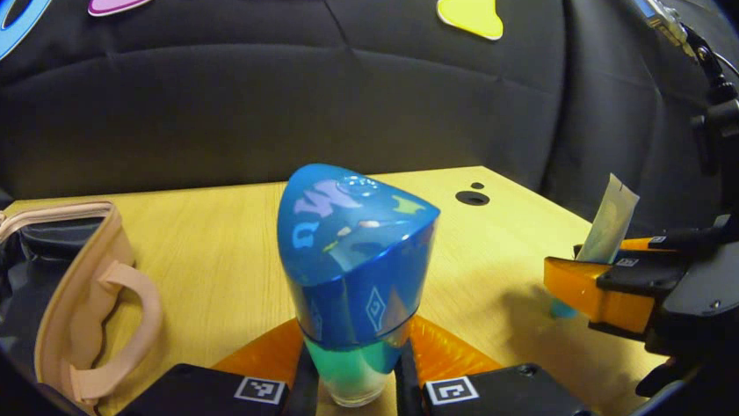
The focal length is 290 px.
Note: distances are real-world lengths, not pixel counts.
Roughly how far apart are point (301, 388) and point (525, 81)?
594mm

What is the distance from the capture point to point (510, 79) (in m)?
0.421

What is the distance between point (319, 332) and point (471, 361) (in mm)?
60

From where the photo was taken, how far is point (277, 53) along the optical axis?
0.936ft

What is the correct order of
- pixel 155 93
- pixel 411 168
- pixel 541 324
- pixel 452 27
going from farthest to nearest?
pixel 411 168 → pixel 452 27 → pixel 155 93 → pixel 541 324

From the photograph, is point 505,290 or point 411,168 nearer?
point 505,290

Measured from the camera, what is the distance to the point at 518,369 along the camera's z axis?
0.070 metres

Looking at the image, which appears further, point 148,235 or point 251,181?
point 251,181

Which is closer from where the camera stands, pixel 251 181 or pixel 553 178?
pixel 251 181

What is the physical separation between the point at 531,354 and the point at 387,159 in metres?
0.366

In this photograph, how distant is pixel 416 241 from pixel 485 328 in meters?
0.189

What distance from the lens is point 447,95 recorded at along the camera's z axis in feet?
1.318

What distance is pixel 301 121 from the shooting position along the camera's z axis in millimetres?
359

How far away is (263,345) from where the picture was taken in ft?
0.330

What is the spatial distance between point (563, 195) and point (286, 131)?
0.629m

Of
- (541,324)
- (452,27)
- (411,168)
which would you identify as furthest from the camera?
(411,168)

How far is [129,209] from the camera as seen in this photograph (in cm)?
31.1

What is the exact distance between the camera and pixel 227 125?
0.325 m

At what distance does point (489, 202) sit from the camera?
404 mm

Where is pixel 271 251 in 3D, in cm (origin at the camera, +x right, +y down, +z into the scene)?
(-10.6, 5.6, 28.9)

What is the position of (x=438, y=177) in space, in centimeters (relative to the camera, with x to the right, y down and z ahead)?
(11.8, -5.8, 47.0)

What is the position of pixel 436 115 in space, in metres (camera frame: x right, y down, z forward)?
(0.109, -0.166, 0.419)

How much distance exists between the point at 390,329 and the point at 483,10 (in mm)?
508
